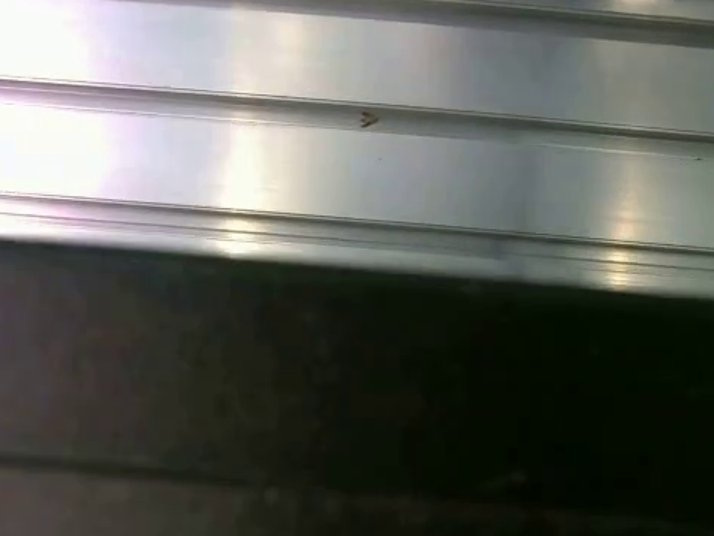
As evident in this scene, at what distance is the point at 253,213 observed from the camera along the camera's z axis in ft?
0.664

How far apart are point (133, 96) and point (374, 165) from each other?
3.41 inches

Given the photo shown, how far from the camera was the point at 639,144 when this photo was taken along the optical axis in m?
0.200

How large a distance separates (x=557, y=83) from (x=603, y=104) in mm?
17

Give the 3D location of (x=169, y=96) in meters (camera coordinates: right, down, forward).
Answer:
(-0.064, -0.059, 0.212)

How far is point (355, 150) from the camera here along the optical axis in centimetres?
20.5

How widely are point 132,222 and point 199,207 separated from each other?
0.023 metres

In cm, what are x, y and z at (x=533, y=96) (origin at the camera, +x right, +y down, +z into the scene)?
(6.0, -5.8, 20.3)

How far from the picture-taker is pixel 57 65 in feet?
0.704

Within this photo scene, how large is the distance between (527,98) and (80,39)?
15.6 centimetres

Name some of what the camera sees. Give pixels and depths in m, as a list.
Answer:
- ribbed table (398,104): 0.206 m

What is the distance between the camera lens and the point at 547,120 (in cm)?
20.1

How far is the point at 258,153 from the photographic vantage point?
0.207 meters

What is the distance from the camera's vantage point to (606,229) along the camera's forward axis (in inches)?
7.67

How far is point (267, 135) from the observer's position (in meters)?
0.208
